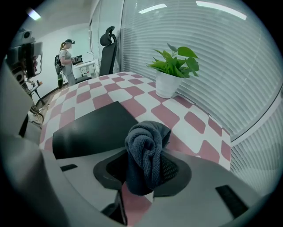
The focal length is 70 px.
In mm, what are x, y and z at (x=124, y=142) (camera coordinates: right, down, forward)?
(-34, 56, 118)

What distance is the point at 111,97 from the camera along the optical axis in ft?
0.77

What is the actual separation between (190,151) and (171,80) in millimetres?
210

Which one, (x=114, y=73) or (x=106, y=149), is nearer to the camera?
(x=106, y=149)

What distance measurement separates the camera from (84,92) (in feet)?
0.81

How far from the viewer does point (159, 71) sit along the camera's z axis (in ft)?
0.66

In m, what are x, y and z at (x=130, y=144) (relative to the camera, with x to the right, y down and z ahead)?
(-0.017, 0.044, 0.089)

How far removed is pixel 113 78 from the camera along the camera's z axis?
37.7cm

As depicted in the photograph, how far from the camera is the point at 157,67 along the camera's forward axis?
0.667 ft

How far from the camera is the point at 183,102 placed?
0.27 meters

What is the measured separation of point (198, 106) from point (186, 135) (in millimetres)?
208

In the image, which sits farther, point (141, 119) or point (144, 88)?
point (144, 88)

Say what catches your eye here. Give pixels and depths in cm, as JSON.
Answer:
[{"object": "bunched dark cloth", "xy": [146, 151], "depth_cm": 8.2}, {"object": "potted plant", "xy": [173, 66], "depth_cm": 17.1}]

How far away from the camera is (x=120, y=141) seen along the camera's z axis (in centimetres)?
11.9

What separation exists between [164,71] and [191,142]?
0.747 feet

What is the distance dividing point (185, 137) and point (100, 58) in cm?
131.1

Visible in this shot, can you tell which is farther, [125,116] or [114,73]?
[114,73]

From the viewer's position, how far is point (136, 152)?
0.264ft
